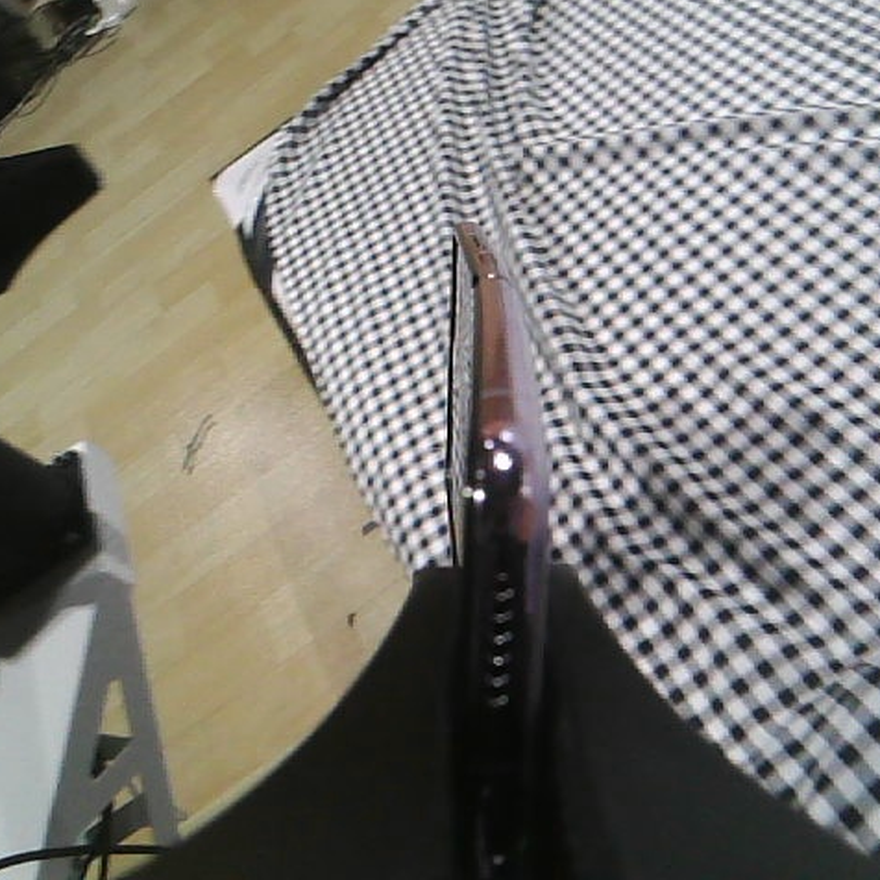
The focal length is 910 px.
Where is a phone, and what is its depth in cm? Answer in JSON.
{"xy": [500, 468], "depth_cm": 11.0}
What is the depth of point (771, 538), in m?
0.64
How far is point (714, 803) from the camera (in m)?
0.07
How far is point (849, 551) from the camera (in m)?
0.61
